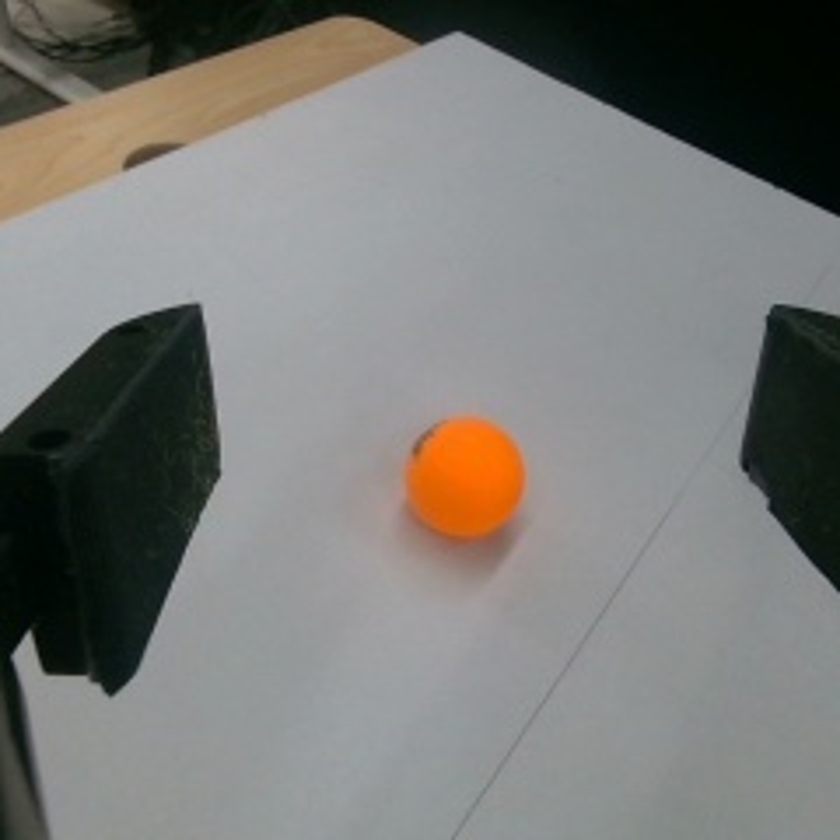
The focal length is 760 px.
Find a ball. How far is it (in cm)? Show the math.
Position in the image: (463, 477)
Edge pixels: (465, 414), (465, 540)
Apparent size = 540 − 414 = 126 px
Physical size ≈ 4.1 cm
Depth = focal length × physical size ÷ apparent size = 760 × 4.1 ÷ 126 = 24.7 cm
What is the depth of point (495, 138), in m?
0.462
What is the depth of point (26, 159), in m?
0.403
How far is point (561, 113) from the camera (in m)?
0.498
